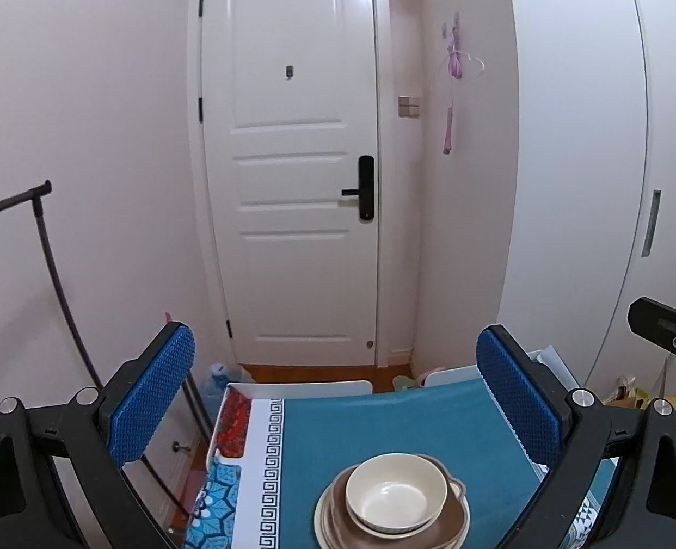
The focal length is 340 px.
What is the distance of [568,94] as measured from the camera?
1.650ft

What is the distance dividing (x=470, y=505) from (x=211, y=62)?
1.593m

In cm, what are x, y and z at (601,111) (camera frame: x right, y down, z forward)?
(60.8, -34.7, 51.1)

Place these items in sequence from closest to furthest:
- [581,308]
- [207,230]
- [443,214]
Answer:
[581,308]
[443,214]
[207,230]

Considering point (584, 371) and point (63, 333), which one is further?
point (584, 371)

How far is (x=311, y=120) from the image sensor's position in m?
1.240

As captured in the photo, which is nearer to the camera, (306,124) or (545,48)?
(545,48)

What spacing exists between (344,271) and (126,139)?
3.467 ft

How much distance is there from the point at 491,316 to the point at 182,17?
1555mm

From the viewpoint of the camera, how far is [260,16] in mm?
1031

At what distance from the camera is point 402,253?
1.493m

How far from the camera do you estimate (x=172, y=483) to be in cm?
99.7

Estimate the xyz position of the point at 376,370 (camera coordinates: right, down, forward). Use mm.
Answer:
(207, 525, 1753)

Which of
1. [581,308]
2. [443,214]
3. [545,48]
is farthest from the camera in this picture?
[443,214]

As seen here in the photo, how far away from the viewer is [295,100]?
1202 mm

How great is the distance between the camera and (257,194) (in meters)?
1.357

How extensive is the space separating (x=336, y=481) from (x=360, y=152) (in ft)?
3.908

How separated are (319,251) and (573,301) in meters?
1.046

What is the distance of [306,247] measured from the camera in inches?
57.65

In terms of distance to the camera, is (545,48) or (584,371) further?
(584,371)

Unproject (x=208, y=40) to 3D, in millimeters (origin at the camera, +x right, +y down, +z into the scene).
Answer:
(-546, -960, 1058)

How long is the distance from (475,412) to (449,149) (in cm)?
74.8

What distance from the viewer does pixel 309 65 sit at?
44.90 inches
